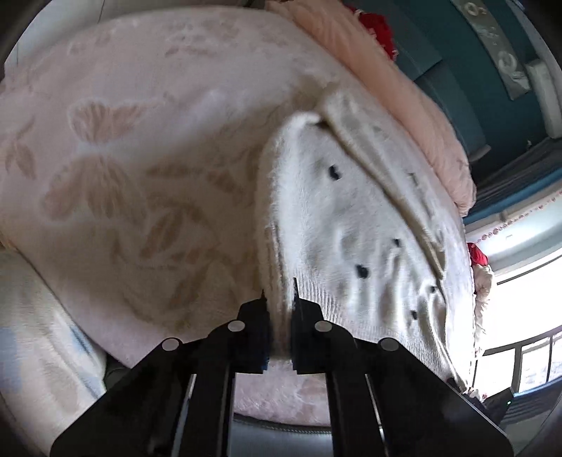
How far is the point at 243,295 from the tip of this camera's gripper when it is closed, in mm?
34

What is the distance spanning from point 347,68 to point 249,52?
0.630 m

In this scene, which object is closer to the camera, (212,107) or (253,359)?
(253,359)

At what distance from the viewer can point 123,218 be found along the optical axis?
0.116 metres

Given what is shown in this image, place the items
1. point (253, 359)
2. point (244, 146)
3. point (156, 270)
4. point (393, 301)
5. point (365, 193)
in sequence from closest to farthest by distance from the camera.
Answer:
point (253, 359), point (156, 270), point (244, 146), point (393, 301), point (365, 193)

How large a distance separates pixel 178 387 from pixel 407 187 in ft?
1.825

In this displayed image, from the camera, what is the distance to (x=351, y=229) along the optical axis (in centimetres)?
25.2

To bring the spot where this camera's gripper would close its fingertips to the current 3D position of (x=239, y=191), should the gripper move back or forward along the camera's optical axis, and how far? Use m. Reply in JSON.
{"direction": "forward", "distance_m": 0.047}

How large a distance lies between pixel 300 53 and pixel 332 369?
1.957 feet

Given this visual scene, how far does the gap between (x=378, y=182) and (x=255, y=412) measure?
1.246 ft

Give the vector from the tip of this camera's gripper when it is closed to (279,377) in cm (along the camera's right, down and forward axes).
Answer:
(0.0, 8.6, 1.5)

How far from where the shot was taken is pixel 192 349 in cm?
7.0

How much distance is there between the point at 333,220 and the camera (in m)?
0.238

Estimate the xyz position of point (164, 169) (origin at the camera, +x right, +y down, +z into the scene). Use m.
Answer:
(-0.087, -0.045, 0.143)

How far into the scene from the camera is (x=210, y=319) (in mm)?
130

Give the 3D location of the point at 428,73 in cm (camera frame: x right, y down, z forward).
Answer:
(119.8, -125.4, 108.0)

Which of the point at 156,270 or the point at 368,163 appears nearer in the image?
the point at 156,270

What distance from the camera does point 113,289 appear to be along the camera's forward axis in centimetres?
10.0

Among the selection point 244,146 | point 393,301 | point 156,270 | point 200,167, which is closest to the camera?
point 156,270

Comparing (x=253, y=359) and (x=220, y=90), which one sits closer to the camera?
(x=253, y=359)

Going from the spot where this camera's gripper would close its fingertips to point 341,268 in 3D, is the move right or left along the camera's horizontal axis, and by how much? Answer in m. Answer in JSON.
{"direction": "right", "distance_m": 0.065}

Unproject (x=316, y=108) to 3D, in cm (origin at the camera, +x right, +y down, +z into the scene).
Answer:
(6.1, -19.9, 31.6)

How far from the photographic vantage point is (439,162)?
3.441 ft

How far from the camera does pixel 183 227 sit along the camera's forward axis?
0.462ft

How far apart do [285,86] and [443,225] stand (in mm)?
752

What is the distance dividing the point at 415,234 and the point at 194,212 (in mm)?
426

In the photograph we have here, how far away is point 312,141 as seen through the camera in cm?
27.1
